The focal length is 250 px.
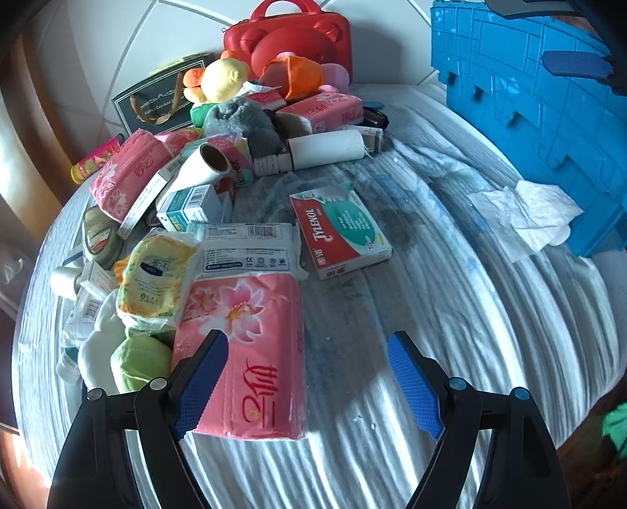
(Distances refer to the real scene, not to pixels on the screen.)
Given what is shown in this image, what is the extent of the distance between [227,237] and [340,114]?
0.26 meters

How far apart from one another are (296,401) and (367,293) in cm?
11.0

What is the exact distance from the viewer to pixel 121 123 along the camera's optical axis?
0.43 m

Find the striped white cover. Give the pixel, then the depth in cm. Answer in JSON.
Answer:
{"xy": [453, 313], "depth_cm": 18.5}

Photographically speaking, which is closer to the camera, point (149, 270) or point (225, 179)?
point (149, 270)

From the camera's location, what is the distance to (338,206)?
0.25 meters

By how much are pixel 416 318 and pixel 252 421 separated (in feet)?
0.49

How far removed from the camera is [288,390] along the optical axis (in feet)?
0.42

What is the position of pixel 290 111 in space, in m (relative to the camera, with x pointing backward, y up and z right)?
(-0.331, 0.220, -0.033)

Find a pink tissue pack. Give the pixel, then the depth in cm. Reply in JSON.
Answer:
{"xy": [249, 353], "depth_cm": 13.6}

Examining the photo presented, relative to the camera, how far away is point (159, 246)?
0.549 feet

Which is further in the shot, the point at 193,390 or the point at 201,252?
the point at 201,252

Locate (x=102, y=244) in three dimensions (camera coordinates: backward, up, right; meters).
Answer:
(-0.253, 0.018, -0.297)

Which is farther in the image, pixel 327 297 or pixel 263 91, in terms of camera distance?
pixel 263 91

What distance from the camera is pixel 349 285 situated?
8.36 inches

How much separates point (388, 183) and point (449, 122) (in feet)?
1.03

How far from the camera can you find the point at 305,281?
0.22 m

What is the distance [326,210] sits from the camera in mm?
245

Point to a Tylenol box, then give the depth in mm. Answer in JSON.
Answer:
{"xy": [339, 233], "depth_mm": 226}

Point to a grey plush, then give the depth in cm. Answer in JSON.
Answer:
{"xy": [242, 121], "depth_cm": 26.2}

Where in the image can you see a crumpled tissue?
(525, 217)

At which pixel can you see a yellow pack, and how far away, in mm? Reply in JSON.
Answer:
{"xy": [157, 277], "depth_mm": 157}

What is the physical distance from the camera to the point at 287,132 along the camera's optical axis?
356 millimetres
